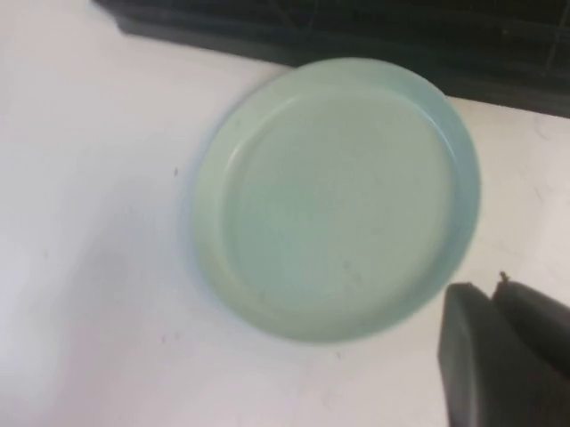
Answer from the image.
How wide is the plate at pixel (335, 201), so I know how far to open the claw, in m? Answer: about 0.199 m
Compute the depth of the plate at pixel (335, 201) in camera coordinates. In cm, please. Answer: about 35.6 cm
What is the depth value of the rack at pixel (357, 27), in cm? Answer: about 34.6 cm
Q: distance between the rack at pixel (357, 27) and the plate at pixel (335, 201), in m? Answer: about 0.112 m
